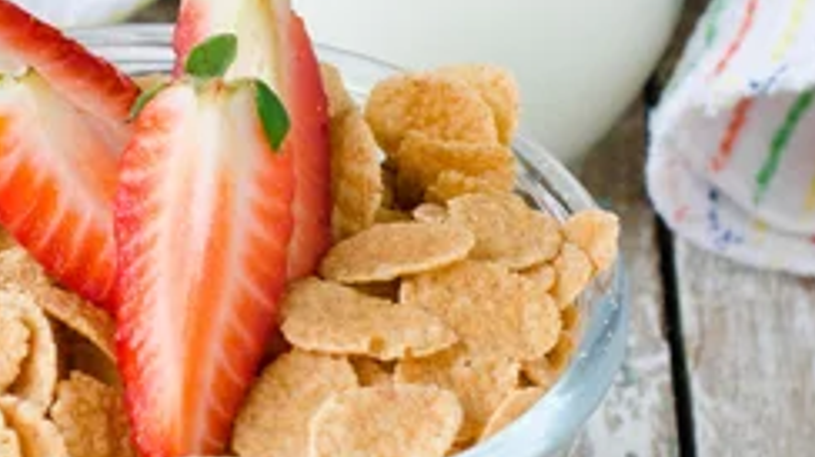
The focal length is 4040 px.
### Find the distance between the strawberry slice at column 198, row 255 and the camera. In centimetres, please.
54.6 centimetres or so.

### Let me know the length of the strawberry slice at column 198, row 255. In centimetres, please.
About 5.6 centimetres, I think.

